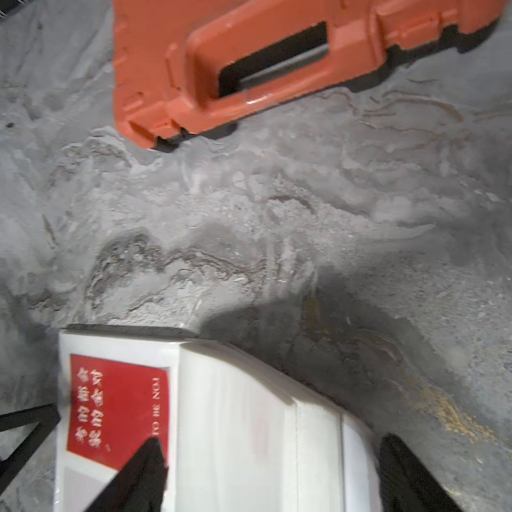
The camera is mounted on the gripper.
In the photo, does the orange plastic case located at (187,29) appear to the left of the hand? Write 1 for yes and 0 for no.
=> 1
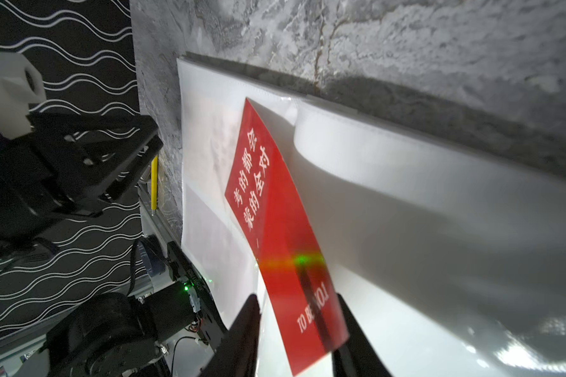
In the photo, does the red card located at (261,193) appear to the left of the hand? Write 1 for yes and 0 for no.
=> 1
